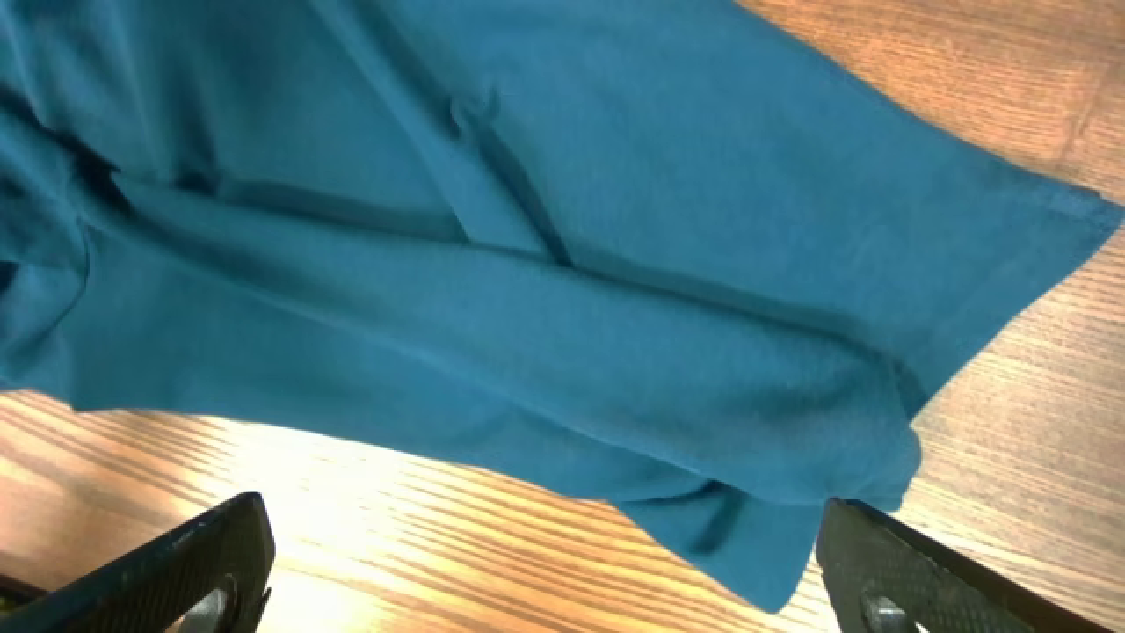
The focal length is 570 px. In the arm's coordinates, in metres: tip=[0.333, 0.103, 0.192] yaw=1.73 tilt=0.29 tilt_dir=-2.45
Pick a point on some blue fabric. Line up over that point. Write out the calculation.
Blue fabric: pixel (549, 240)
Going straight down, the gripper lands at: (617, 321)
Error right in the picture ≈ -0.037 m
Error up in the picture ≈ 0.037 m
Picture right, in the arm's axes = (cos(yaw), sin(yaw)) = (cos(1.73), sin(1.73)) = (-0.159, 0.987)
Picture up, in the arm's axes = (-sin(yaw), cos(yaw)) = (-0.987, -0.159)
Move = error right × picture right + error up × picture up = -0.037 × (-0.159, 0.987) + 0.037 × (-0.987, -0.159) = (-0.031, -0.042) m
Target = tip + move = (0.333, 0.103) + (-0.031, -0.042) = (0.302, 0.061) m
Length of the move = √((-0.031)² + (-0.042)²) = 0.052 m
Lined up already (within 0.02 m)? 0.052 ≥ 0.02, so no
